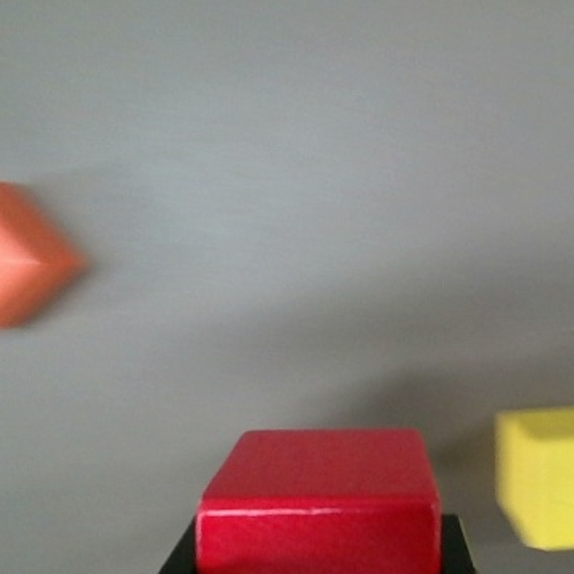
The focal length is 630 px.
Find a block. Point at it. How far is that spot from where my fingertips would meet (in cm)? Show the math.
Where the fingertips would meet: at (326, 546), depth ≈ 16.4 cm
Block: at (319, 521), depth ≈ 12.4 cm
Forward = object depth − fingertip depth = 12.4 − 16.4 = -4.0 cm
Right of the fingertips ≈ 0.1 cm
Down from the fingertips ≈ -2.0 cm
Straight-line distance = √(forward² + right² + down²) = √((-4.0)² + 0.1² + (-2.0)²) = 4.5 cm
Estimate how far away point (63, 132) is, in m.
0.283
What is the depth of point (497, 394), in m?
0.309
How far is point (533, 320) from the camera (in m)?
0.305
